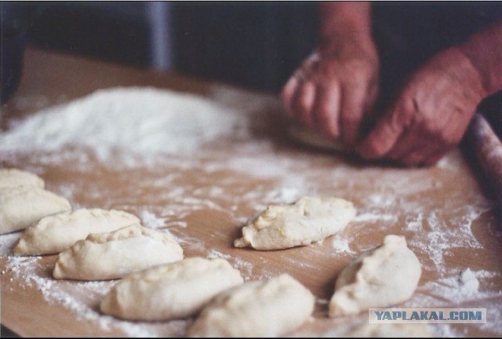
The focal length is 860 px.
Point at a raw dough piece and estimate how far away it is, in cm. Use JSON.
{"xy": [169, 289], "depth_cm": 68.6}
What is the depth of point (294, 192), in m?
0.912
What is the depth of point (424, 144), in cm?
94.5
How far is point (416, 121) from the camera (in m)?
0.926
